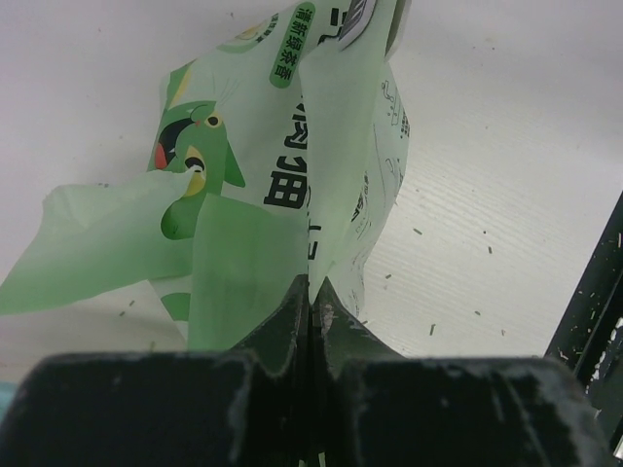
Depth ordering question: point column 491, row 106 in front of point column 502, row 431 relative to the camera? No
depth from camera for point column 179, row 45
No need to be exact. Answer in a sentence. Point column 179, row 45 has a depth from the camera of 12 inches.
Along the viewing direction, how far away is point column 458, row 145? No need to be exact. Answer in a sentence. The camera depth at point column 458, row 145 is 13 inches.
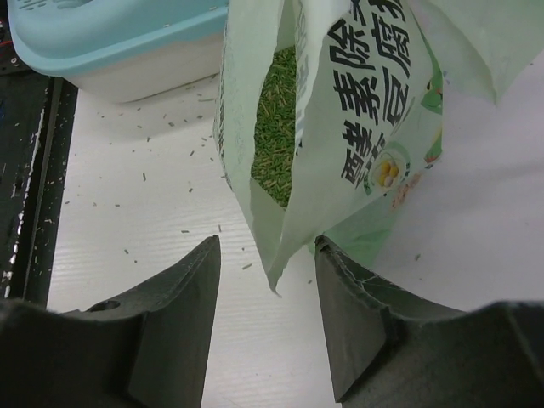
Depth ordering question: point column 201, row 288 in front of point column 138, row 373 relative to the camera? No
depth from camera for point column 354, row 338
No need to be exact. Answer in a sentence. Point column 354, row 338 has a depth from the camera of 3 inches.
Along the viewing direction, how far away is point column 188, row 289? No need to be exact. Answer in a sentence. The camera depth at point column 188, row 289 is 4 inches.
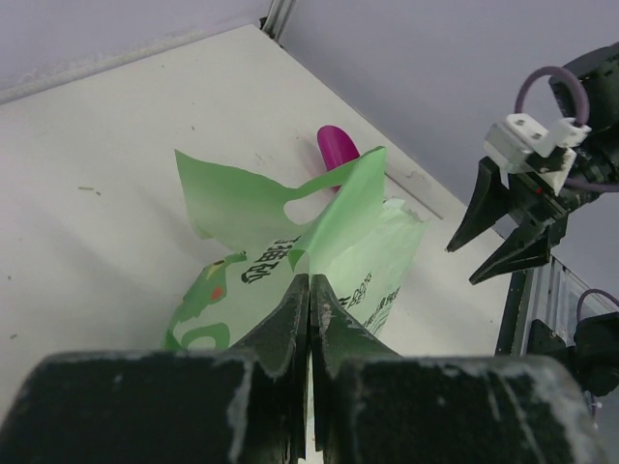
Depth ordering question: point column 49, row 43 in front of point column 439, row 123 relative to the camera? Yes
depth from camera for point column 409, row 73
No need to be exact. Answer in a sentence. Point column 409, row 73 has a depth from the camera of 29 inches.
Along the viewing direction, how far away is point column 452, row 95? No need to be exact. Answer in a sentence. The camera depth at point column 452, row 95 is 28 inches.
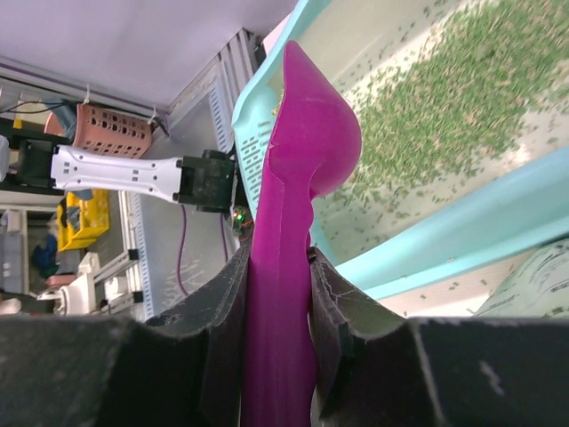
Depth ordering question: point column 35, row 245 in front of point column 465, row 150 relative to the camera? No
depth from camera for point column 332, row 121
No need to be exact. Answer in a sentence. Point column 332, row 121 has a depth from the camera of 6 inches.
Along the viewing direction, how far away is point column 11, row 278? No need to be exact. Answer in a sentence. The camera depth at point column 11, row 278 is 117 inches.
